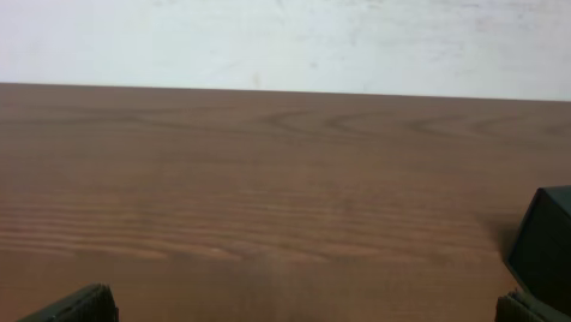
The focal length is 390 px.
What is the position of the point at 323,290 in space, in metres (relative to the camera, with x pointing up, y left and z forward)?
(-0.101, -0.030, 0.301)

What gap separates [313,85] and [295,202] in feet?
0.91

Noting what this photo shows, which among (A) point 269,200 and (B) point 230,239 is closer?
(B) point 230,239

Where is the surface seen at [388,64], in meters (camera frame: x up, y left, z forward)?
(0.147, -0.158, 0.592)

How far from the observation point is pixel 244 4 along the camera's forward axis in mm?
555

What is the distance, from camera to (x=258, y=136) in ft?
1.65

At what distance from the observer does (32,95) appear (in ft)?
1.95

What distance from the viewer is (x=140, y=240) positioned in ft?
1.14

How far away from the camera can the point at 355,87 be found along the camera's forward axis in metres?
0.61

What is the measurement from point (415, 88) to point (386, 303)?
41.2 cm

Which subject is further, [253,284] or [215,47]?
[215,47]

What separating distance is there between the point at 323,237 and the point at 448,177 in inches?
6.93

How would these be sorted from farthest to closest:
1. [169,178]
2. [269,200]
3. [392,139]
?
[392,139]
[169,178]
[269,200]

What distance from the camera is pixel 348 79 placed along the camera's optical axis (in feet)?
1.99

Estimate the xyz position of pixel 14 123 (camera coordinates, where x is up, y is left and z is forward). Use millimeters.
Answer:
(48, 349, 522)

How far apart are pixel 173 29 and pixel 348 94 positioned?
278 millimetres

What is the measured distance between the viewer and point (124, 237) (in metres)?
0.35

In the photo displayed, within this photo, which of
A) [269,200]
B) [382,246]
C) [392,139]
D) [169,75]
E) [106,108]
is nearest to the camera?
[382,246]

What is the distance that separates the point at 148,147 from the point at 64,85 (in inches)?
9.95

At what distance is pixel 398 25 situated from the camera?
0.56 metres

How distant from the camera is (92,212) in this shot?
0.38m

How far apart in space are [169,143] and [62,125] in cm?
15.4
